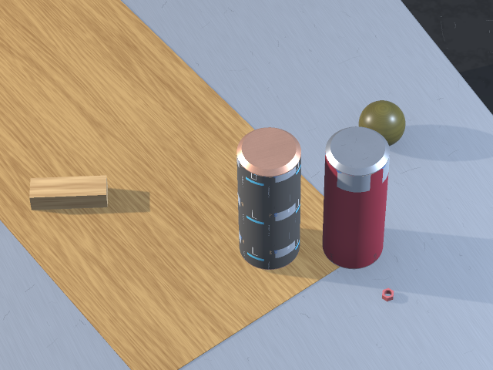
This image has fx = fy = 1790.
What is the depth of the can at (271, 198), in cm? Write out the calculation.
Physical size ≈ 5.2 cm
Endpoints: (238, 198), (300, 198)
Size in pixels = 300 - 238 = 62 px
Depth = focal length × physical size / size in pixels = 1790 × 5.2 / 62 = 150.1 cm
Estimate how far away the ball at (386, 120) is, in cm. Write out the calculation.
Physical size ≈ 4.0 cm
Endpoints: (365, 107), (403, 131)
Size in pixels = √((403 - 365)² + (131 - 107)²) = 45 px
Depth = focal length × physical size / size in pixels = 1790 × 4.0 / 45 = 159.1 cm
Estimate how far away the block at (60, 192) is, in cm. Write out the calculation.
Physical size ≈ 6.9 cm
Endpoints: (29, 194), (107, 191)
Size in pixels = √((107 - 29)² + (194 - 191)²) = 78 px
Depth = focal length × physical size / size in pixels = 1790 × 6.9 / 78 = 158.3 cm
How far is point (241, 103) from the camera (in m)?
1.684
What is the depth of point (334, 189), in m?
1.480
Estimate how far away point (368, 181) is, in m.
1.462
